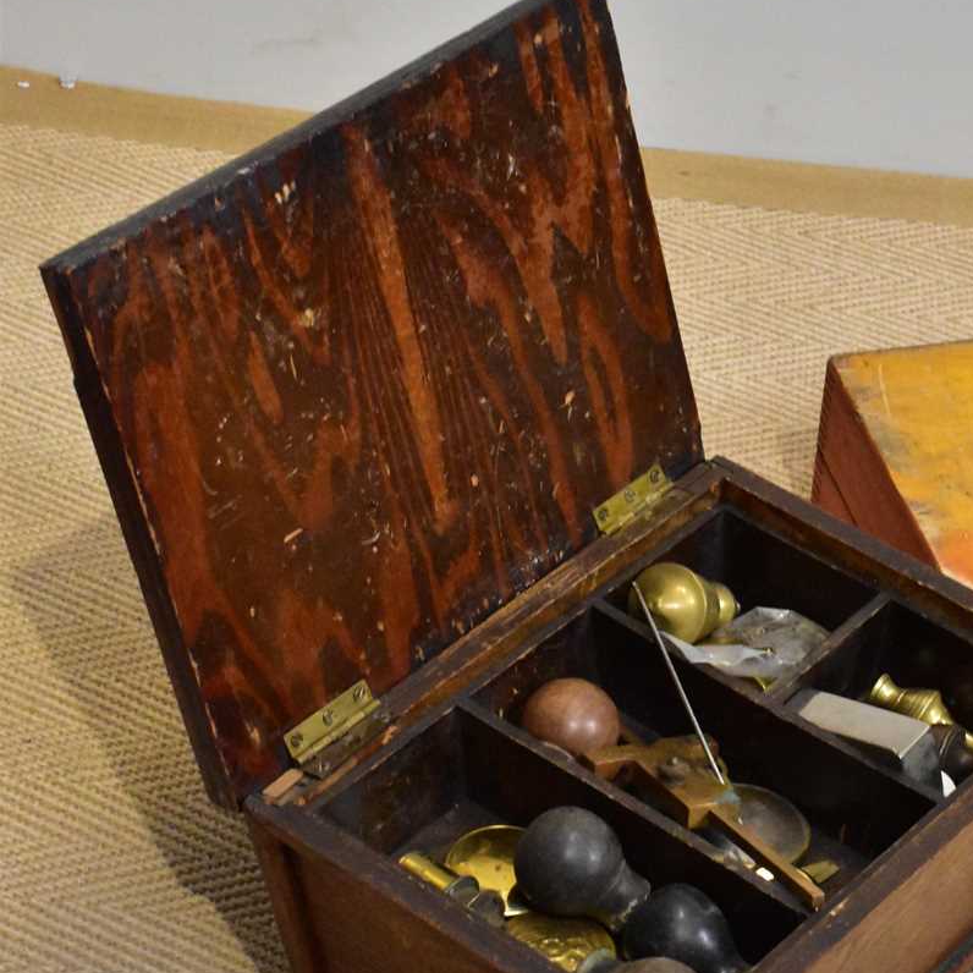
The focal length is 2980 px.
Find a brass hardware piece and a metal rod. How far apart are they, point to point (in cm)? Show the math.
Brass hardware piece: pixel (924, 709), depth ≈ 130.6 cm
Metal rod: pixel (679, 687), depth ≈ 130.4 cm
Gap in the image plane ≈ 10.8 cm
Depth gap = 130.6 - 130.4 = 0.2 cm
Total distance = √(gap in the image plane² + depth gap²) = √(10.8² + 0.2²) = 10.8 cm
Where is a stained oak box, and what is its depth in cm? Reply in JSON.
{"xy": [476, 565], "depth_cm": 129.2}
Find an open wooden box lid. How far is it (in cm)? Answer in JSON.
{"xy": [381, 372], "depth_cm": 122.6}
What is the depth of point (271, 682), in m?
1.21
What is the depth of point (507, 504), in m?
1.30
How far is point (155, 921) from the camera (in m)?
1.38
